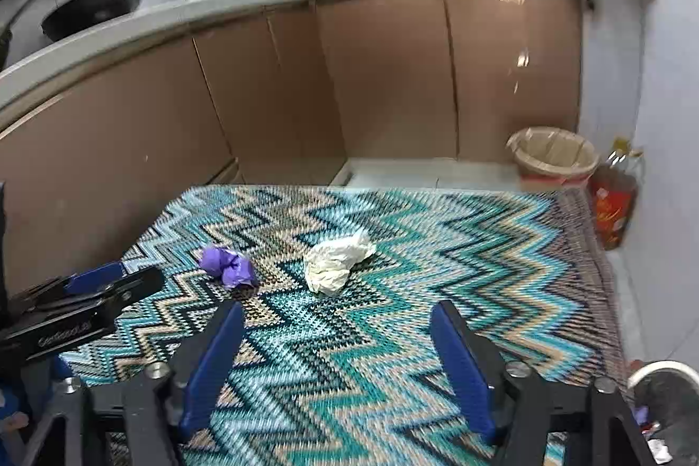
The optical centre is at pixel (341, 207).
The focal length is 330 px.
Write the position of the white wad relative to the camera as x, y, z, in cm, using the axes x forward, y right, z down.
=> (29.7, 0.0, 3.6)
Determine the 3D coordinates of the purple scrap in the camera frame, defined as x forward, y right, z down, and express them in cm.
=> (31.5, -10.9, 4.8)
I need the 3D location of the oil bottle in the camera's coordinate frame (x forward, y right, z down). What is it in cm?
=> (67.2, 78.8, -5.3)
